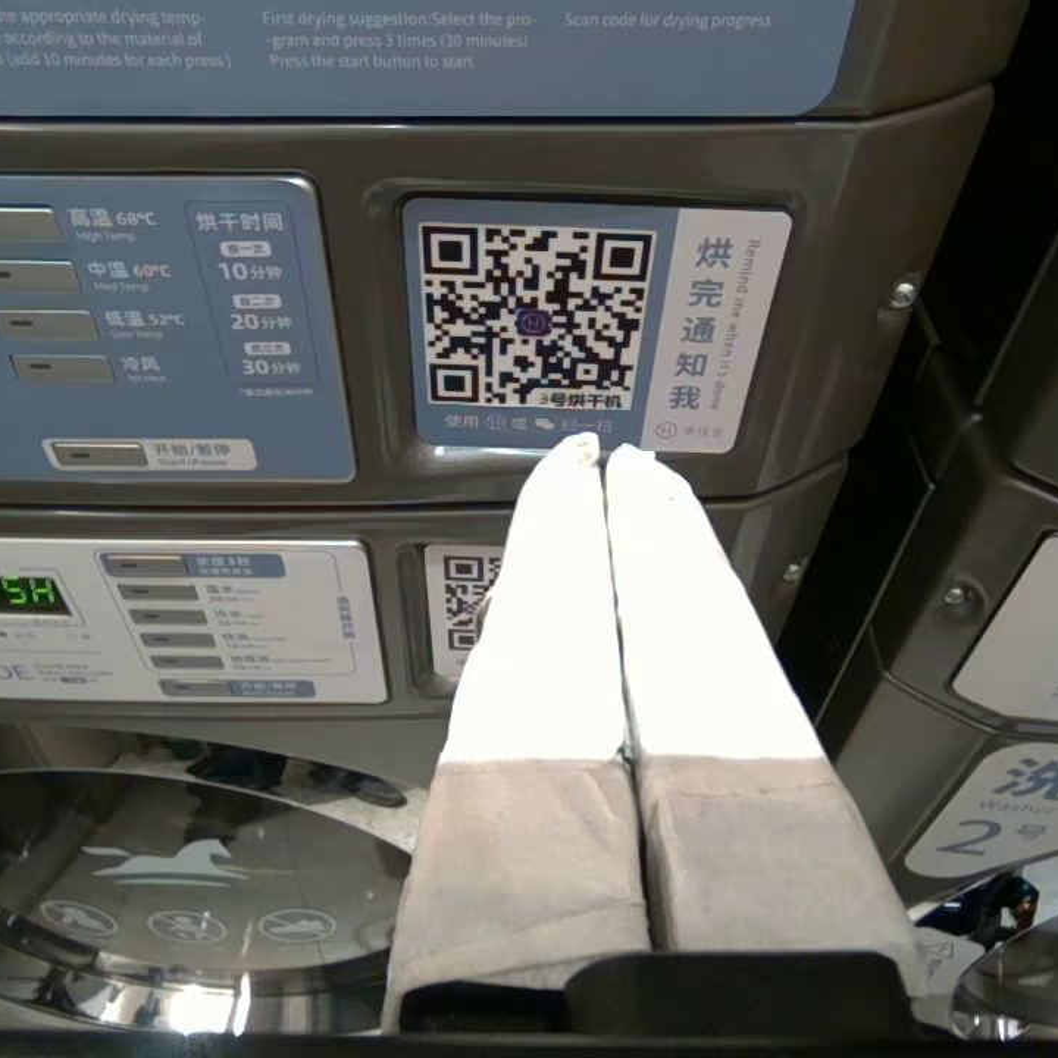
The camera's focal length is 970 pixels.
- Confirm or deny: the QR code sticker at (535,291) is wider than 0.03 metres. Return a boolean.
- true
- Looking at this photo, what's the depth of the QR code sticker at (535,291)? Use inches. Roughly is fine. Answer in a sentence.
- The z-distance from the camera to the QR code sticker at (535,291) is 10 inches.
